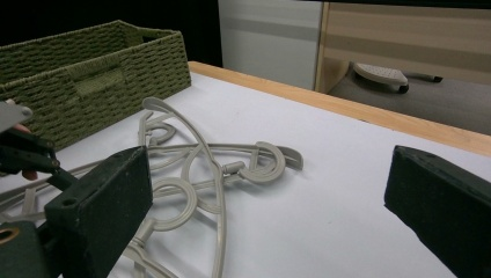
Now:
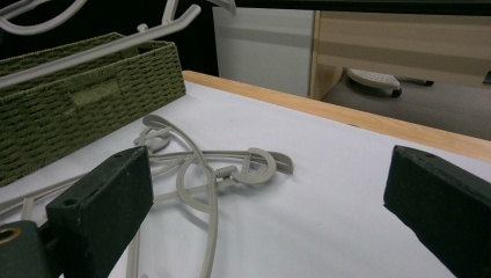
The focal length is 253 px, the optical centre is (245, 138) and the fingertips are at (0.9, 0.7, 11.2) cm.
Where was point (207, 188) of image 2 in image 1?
[214, 183]
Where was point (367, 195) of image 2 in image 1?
[379, 193]
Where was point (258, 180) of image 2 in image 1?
[267, 177]
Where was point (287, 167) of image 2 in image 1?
[296, 162]
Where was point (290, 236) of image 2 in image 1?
[299, 236]
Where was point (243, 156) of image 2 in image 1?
[251, 151]
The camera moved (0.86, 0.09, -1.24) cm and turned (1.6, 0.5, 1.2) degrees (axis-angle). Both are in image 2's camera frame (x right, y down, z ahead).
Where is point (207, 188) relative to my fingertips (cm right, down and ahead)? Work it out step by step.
Same point in image 1: (214, 183)
Lens distortion: small
Corrected for the turn = (214, 183) rotated by (-1.6, -0.5, -1.2) degrees = (213, 191)
Shift in x = 213 - 207 = 6 px, too small to triangulate
Depth by eye ~ 32.4 cm
Right of the camera = (x - centre x) * depth / focal length = (207 - 245) * 32.4 / 253 = -4.9 cm
Down from the camera = (y - centre y) * depth / focal length = (188 - 138) * 32.4 / 253 = 6.4 cm
Offset = (right, down, depth) - fingertips = (-4.9, 6.4, 32.4) - (0.9, 0.7, 11.2) = (-5.8, 5.7, 21.2) cm
If I closed now, would that point be between the fingertips? no
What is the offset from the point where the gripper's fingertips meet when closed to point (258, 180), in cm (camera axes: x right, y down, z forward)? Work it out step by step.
Same point in image 1: (267, 177)
Lens distortion: small
Corrected for the turn = (267, 177) rotated by (-1.6, -0.5, -1.2) degrees = (266, 184)
Shift in x = 266 - 258 = 8 px, too small to triangulate
Depth by eye ~ 32.3 cm
Right of the camera ~ 1.8 cm
Down from the camera ~ 5.3 cm
Offset = (right, down, depth) - fingertips = (1.8, 5.3, 32.3) - (0.9, 0.7, 11.2) = (0.9, 4.6, 21.1) cm
If I closed now, would that point be between the fingertips? no
